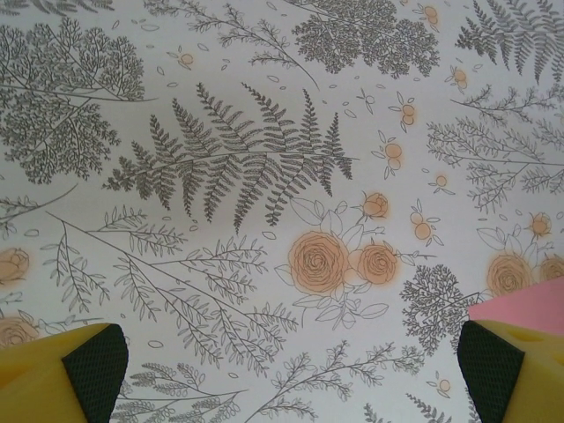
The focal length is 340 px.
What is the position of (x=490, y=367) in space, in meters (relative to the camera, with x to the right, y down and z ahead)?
(0.048, 0.037, 0.080)

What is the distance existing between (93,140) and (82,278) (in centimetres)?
8.1

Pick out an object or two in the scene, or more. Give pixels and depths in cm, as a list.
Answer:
- sheet (531,300): 25.0 cm

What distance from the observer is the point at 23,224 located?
0.618 ft

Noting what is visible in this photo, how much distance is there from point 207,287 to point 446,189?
183 millimetres

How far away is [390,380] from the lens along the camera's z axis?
0.216m

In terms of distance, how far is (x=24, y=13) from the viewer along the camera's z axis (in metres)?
0.211

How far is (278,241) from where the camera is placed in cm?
21.8

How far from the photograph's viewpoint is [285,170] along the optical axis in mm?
228

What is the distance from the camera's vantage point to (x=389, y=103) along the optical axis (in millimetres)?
256

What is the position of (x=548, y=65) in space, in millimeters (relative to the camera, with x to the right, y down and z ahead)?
(233, -129, 300)

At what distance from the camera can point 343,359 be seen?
0.696 feet

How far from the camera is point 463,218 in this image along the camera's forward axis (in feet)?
0.824

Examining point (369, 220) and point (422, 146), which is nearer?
point (369, 220)

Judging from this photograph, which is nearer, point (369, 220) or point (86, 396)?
point (86, 396)

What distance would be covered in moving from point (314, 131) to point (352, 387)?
0.550ft

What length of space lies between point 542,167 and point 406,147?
0.123 meters

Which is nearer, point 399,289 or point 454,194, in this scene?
point 399,289
